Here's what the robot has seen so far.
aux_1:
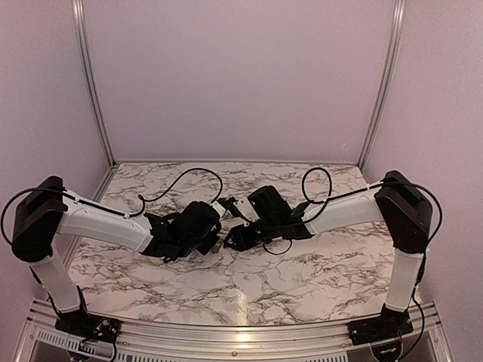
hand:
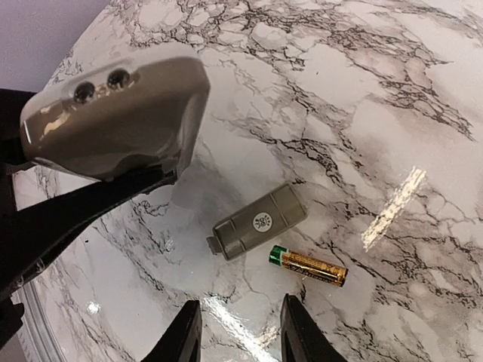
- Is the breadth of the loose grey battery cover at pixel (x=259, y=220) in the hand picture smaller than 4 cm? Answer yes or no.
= yes
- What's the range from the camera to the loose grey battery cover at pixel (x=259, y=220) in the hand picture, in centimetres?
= 14.9
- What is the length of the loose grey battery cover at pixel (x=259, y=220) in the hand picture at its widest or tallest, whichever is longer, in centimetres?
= 6.1
